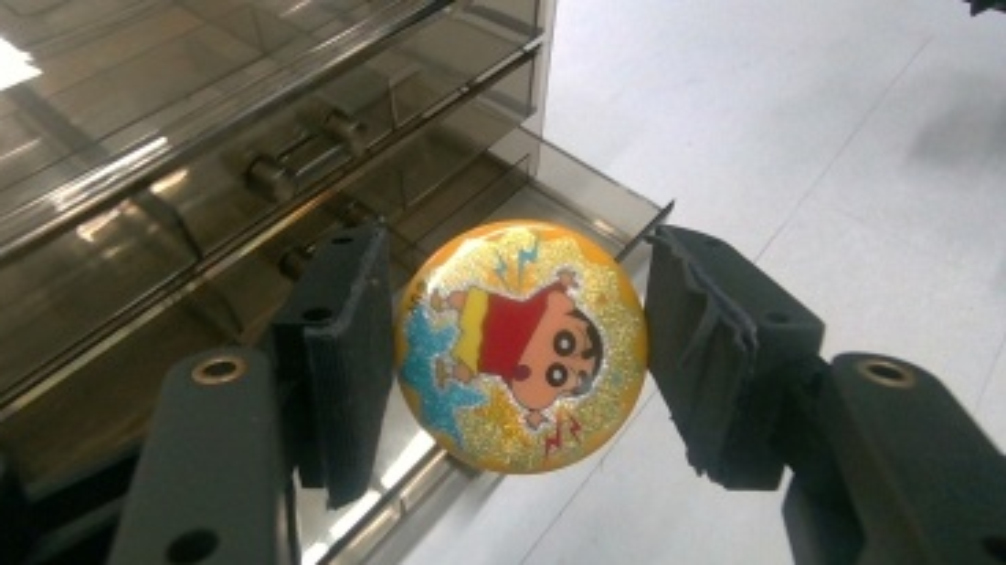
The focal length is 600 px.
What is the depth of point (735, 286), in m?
0.09
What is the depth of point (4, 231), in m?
0.12
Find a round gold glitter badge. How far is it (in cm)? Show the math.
Location: (522, 344)
Edges: (397, 360), (645, 333)
Size in the image = √((645 − 397)² + (360 − 333)²) = 249 px
Actual size ≈ 4.2 cm
Depth = focal length × actual size ÷ size in the image = 600 × 4.2 ÷ 249 = 10.1 cm
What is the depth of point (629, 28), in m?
0.36
